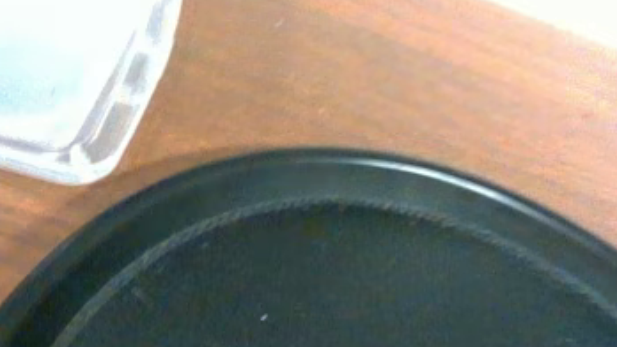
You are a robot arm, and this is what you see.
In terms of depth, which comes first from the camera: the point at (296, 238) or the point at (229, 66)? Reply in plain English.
Of the two, the point at (296, 238) and the point at (229, 66), the one nearest the camera is the point at (296, 238).
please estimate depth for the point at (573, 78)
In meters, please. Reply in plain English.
In camera coordinates, the point at (573, 78) has a depth of 0.502m.
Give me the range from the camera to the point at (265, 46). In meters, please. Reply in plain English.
The camera's distance to the point at (265, 46) comes out to 0.366m.
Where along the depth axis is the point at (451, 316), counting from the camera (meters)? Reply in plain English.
As far as I can tell, the point at (451, 316) is 0.260m from the camera.
